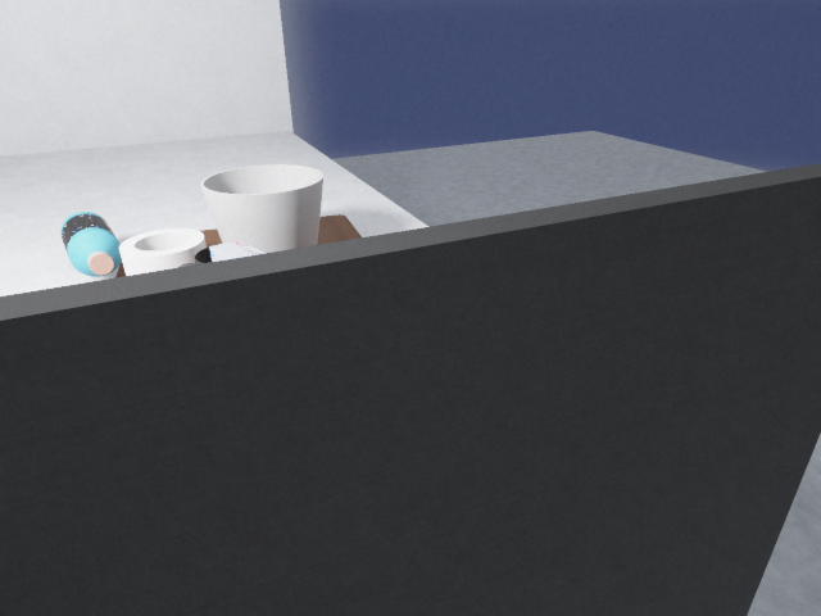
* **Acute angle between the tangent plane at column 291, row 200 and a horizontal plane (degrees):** 81
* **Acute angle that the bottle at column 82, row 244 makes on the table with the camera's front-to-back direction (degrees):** 34
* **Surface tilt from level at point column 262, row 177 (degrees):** 81
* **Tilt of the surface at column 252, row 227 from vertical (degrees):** 10
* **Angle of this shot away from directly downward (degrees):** 63
